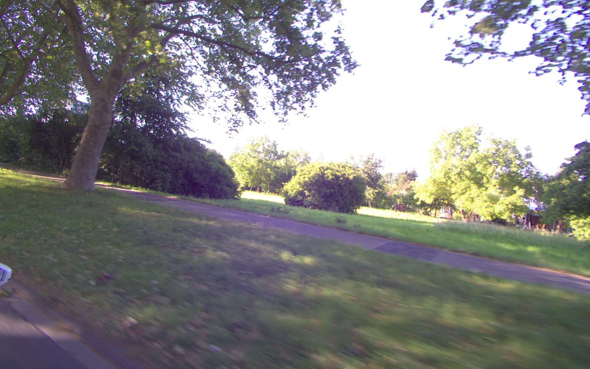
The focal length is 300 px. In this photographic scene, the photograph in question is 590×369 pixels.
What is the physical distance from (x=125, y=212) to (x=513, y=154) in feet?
139

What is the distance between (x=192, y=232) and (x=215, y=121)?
13.0 meters

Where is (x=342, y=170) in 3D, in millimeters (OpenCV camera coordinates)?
(5507, -2510, 35964)

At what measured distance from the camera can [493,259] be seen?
8.35 metres

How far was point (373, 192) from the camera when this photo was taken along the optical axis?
5065 cm

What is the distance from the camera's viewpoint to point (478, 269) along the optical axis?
680 cm

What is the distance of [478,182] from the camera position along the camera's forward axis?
3884 centimetres

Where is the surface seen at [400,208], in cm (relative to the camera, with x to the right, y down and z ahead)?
(1842, 262, 5383)

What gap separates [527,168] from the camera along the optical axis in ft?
130

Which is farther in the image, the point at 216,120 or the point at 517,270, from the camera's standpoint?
the point at 216,120

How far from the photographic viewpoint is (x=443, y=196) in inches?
1908

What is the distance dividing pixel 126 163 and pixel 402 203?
45736 millimetres

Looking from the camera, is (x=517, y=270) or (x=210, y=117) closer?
(x=517, y=270)

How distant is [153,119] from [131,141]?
12.6 ft

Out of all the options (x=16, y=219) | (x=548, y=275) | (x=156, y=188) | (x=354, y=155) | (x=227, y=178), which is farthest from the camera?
(x=354, y=155)

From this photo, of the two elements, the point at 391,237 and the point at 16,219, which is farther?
the point at 391,237

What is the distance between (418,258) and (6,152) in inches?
1799

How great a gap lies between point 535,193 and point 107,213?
148 ft

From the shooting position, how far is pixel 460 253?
8.74 meters

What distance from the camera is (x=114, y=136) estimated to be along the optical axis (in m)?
26.1

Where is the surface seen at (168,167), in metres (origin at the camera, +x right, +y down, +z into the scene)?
(-9.84, -1.88, 23.27)

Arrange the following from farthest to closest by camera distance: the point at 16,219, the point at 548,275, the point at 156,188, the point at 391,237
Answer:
1. the point at 156,188
2. the point at 391,237
3. the point at 548,275
4. the point at 16,219

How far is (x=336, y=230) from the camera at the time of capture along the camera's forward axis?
10702 mm
